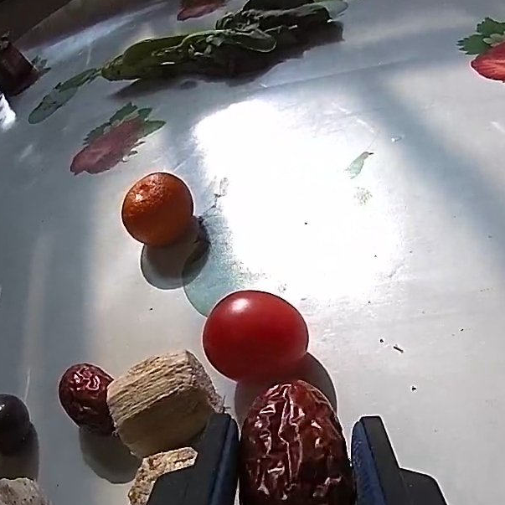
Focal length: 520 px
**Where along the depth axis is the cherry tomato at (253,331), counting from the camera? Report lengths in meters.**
0.153 meters

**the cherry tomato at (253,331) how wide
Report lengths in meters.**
0.032 meters

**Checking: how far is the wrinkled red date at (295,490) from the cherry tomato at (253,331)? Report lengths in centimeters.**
5.7 centimeters

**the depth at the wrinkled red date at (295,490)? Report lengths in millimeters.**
107 millimeters

